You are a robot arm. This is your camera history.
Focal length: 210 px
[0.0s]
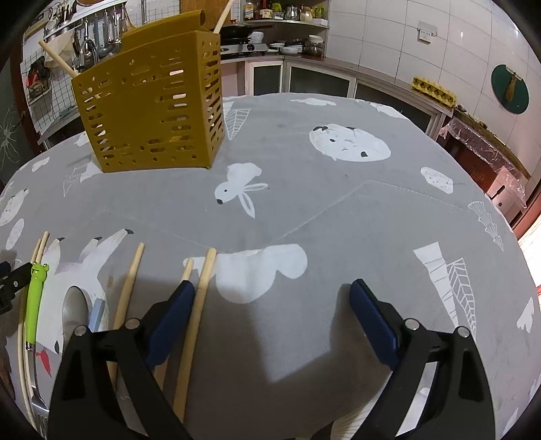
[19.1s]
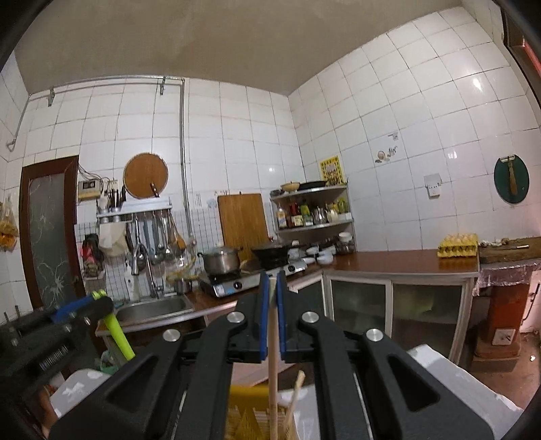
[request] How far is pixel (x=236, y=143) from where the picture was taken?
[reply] 73.6 in
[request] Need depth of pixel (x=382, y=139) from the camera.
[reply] 59.2 in
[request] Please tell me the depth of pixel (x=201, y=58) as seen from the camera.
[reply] 54.5 in
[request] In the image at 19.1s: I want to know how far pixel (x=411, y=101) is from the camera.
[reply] 46.8 in
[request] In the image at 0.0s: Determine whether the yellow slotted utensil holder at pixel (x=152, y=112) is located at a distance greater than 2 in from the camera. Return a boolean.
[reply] True
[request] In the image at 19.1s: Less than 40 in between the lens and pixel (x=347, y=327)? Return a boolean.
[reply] False
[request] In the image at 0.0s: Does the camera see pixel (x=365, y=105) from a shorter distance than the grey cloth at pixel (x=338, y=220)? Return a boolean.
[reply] False
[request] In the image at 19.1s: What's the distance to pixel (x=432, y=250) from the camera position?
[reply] 47.5 in
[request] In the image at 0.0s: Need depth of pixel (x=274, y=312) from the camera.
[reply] 4.3 in
